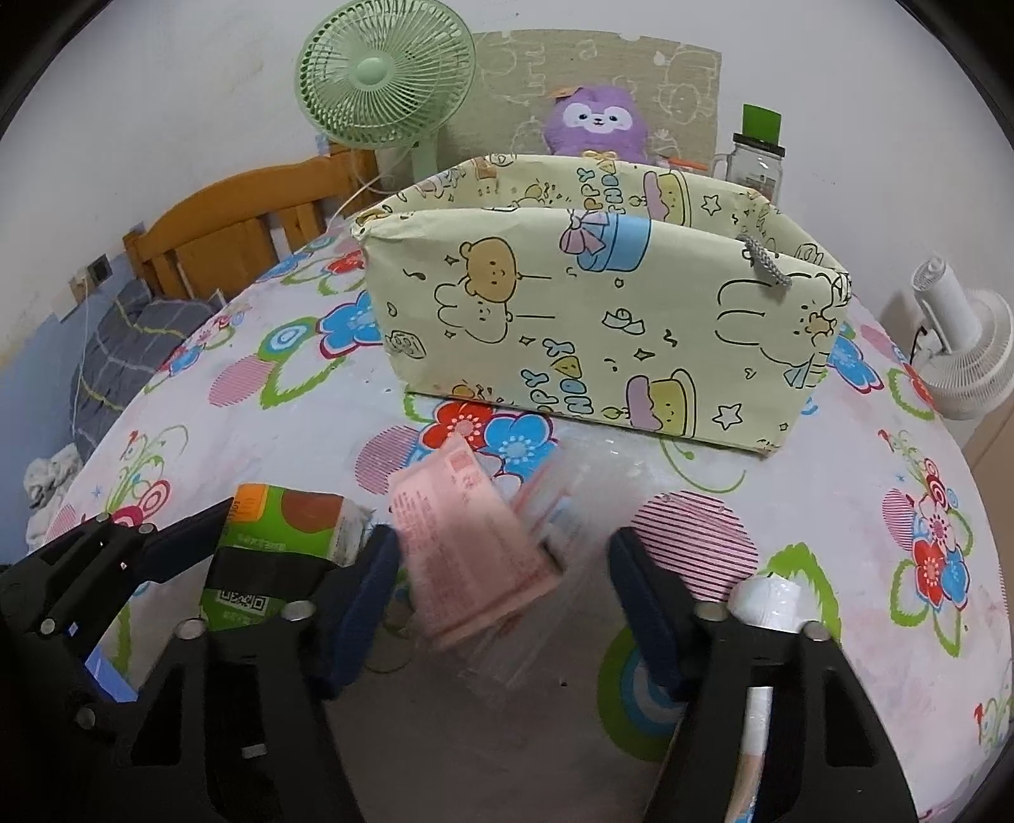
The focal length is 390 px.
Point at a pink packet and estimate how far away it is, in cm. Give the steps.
Position in the image: (473, 561)
Opposite edges: (409, 574), (509, 507)
Size in the image = √((509 - 409)² + (574 - 507)²) = 120 px
Physical size ≈ 4.7 cm
Depth = focal length × physical size / size in the image = 390 × 4.7 / 120 = 15.3 cm
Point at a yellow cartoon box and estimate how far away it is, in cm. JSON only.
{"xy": [596, 287], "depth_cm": 12.4}
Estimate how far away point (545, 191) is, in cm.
22.8
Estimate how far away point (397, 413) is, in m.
0.20
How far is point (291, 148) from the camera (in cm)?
51.3
